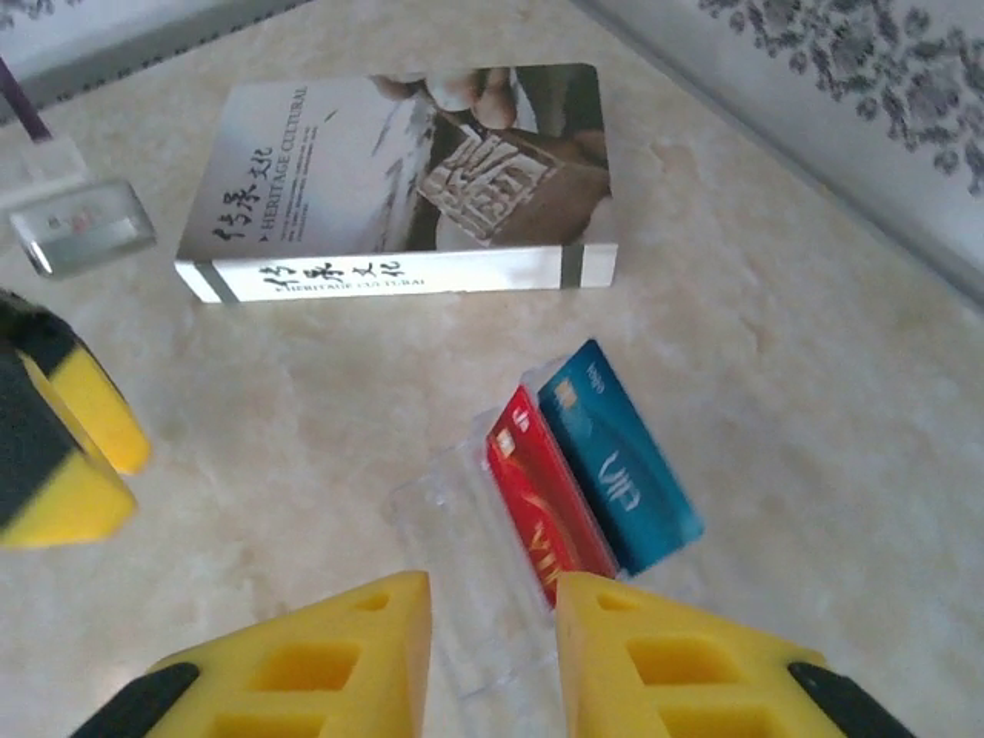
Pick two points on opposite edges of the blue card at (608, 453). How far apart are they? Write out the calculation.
Physical size ≈ 8.4 cm
Edges: (559, 370), (668, 554)
Apparent size = √((668 − 559)² + (554 − 370)²) = 214 px
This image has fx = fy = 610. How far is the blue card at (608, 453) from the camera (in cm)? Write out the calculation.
Depth = focal length × physical size ÷ apparent size = 610 × 8.4 ÷ 214 = 23.9 cm
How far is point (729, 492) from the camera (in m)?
0.32
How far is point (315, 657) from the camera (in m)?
0.07
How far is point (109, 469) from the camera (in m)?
0.20
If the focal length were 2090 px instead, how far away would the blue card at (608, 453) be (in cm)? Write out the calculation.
Depth = focal length × physical size ÷ apparent size = 2090 × 8.4 ÷ 214 = 82.0 cm
